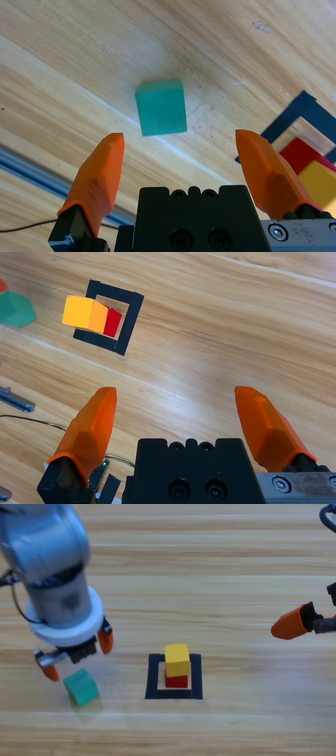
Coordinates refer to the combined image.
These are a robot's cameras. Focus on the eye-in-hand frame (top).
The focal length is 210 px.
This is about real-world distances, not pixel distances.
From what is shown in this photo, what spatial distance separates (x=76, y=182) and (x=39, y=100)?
16.0cm

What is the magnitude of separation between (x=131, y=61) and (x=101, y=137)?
0.090 meters

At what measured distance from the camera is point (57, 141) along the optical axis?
0.231 meters

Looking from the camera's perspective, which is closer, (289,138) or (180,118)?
(180,118)

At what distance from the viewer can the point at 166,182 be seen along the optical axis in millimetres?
255

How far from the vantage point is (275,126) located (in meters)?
0.224

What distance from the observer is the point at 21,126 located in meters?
0.223

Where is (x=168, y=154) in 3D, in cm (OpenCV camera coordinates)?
(0.0, 3.1, 23.9)

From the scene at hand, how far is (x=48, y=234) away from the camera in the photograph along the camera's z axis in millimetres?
291

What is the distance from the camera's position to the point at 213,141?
0.762 ft

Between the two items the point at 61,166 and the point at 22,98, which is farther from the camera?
the point at 61,166

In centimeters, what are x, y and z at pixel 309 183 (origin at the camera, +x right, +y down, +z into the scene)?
(13.1, 5.2, 18.9)

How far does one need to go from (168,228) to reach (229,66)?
17.3 centimetres

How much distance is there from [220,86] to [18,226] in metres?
0.324

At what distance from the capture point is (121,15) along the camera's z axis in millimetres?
181

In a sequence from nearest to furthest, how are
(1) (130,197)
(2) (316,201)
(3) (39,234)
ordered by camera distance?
(2) (316,201)
(1) (130,197)
(3) (39,234)

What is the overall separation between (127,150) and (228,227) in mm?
184

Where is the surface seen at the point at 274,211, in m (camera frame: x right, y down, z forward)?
(0.051, 0.040, 0.098)

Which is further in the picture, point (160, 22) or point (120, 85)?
point (120, 85)

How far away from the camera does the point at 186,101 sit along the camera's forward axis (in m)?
0.213

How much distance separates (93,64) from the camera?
0.198 m

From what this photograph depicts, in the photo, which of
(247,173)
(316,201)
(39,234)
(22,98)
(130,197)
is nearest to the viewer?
(247,173)

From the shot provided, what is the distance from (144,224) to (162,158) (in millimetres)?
174
